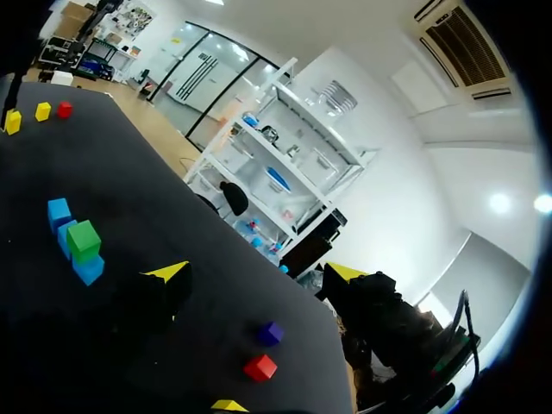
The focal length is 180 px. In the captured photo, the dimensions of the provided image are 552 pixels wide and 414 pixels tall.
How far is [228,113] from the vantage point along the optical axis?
310.9cm

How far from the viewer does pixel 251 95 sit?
2.983 m

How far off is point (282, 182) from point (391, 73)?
1.761 m

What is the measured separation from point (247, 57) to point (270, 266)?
377.9 cm

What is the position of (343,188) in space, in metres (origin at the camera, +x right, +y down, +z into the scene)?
(0.750, -0.114, 1.586)

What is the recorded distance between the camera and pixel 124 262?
17.9 cm

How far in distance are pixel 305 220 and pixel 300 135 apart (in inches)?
35.55

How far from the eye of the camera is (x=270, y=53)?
2.664 metres

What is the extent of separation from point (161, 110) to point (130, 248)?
4115 millimetres

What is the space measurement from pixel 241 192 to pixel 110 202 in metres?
1.086

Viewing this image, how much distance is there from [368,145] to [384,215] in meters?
0.858

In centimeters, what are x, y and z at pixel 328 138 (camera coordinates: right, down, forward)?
(63.3, -60.8, 163.2)

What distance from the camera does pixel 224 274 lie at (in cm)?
32.2

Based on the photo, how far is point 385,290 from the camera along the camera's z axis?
61mm

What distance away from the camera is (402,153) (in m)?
1.694

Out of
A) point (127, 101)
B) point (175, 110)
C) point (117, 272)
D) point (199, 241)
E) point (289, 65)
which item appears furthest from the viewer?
point (175, 110)

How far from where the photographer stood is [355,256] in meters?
2.002

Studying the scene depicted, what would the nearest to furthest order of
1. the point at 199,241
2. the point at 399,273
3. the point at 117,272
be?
the point at 117,272 < the point at 199,241 < the point at 399,273

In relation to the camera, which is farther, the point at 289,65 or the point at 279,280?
the point at 289,65

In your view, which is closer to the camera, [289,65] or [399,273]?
[289,65]

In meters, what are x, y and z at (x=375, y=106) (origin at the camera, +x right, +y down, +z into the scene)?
(1.327, -1.114, 1.643)

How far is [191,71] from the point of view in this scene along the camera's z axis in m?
2.916

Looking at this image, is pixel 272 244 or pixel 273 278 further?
pixel 272 244
